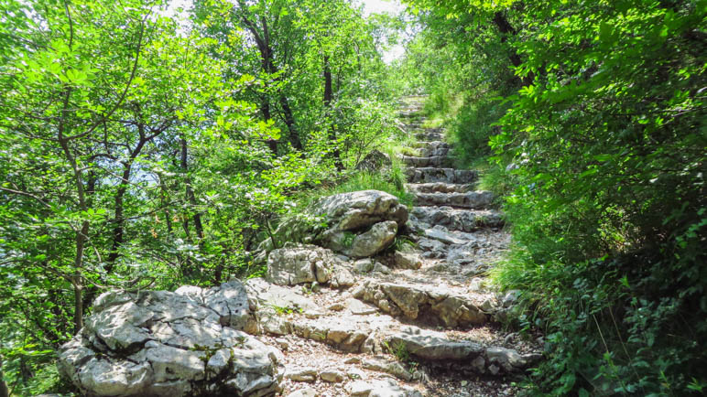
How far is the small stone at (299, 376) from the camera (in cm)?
303.3
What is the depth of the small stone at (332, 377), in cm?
308.2
